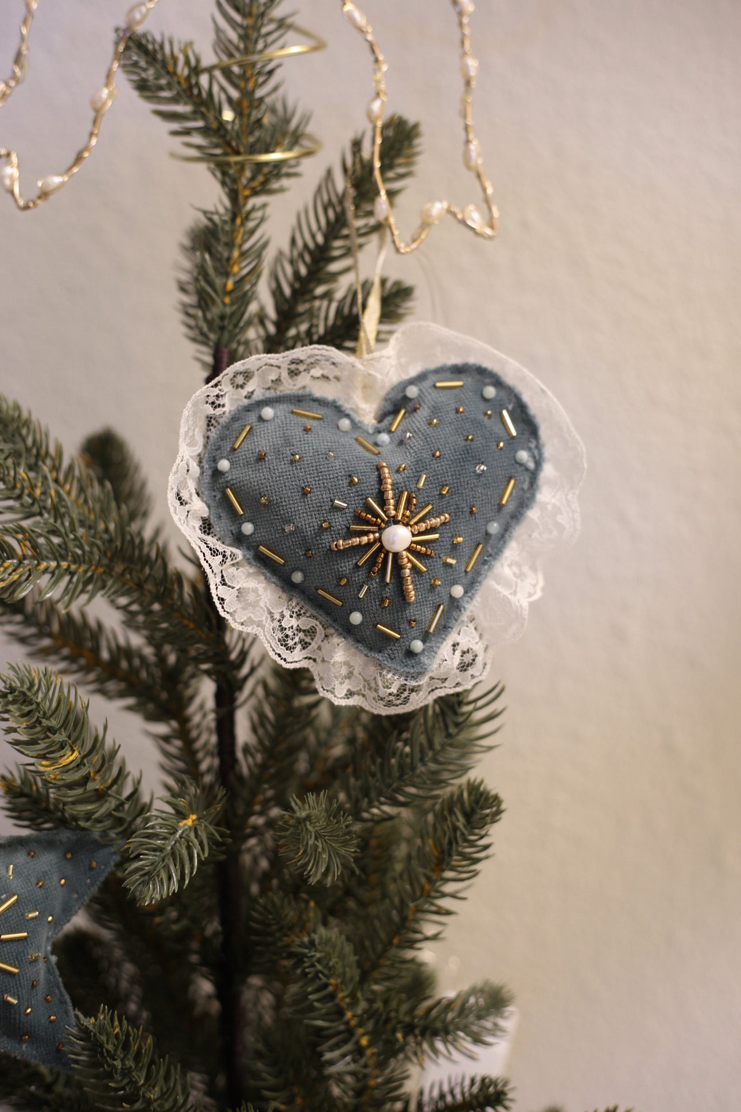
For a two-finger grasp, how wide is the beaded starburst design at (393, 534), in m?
roughly 0.028 m
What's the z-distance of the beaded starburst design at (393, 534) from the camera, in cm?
roughly 24.0 cm
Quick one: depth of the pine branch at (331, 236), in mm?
roughly 275 mm
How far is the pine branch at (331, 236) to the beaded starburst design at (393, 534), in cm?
roughly 8.8 cm
